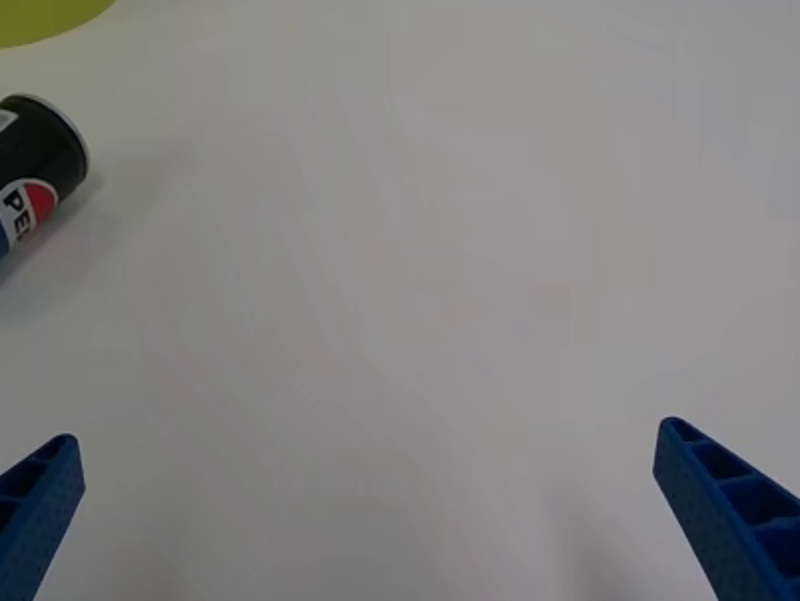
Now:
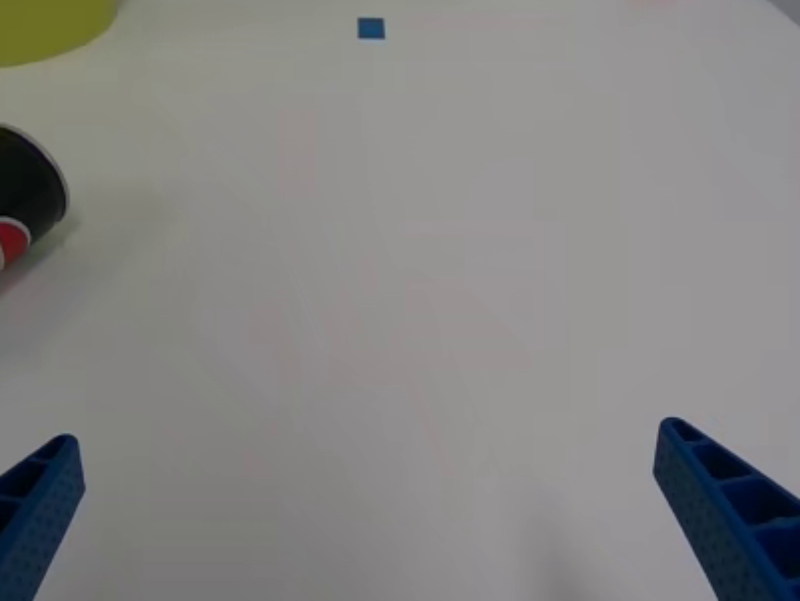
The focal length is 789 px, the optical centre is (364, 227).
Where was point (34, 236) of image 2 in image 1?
[61, 196]
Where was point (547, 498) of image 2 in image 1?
[541, 393]
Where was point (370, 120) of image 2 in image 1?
[369, 67]
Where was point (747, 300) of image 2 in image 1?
[733, 206]
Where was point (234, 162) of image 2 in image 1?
[242, 116]
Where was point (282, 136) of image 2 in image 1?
[286, 88]
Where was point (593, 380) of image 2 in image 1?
[584, 288]
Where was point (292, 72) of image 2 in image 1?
[293, 28]
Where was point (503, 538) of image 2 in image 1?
[501, 429]
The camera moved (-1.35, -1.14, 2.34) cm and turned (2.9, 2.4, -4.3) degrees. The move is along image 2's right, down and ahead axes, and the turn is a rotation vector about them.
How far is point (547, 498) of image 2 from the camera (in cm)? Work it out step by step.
Same point in image 1: (541, 393)
Lens distortion: small
Without the rotation = (541, 393) rotated by (-2.9, -2.4, 4.3) degrees = (494, 445)
Parallax in x = 494 - 547 = -53 px
Pixels from centre = 494 - 364 = 130 px
Depth = (focal length * move right - pixels from centre * move ahead) / parallax = (789 * (-1.35) - 130 * 2.34) / (-53) = (-1065.15 - 304.2) / (-53) = -1369.35 / (-53) = 25.8 cm
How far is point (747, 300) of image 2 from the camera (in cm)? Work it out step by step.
Same point in image 1: (733, 206)
Lens distortion: small
Without the rotation = (733, 206) rotated by (-2.9, -2.4, 4.3) degrees = (693, 272)
Parallax in x = 693 - 747 = -54 px
Pixels from centre = 693 - 364 = 329 px
Depth = (focal length * move right - pixels from centre * move ahead) / parallax = (789 * (-1.35) - 329 * 2.34) / (-54) = (-1065.15 - 769.86) / (-54) = -1835.01 / (-54) = 34.0 cm
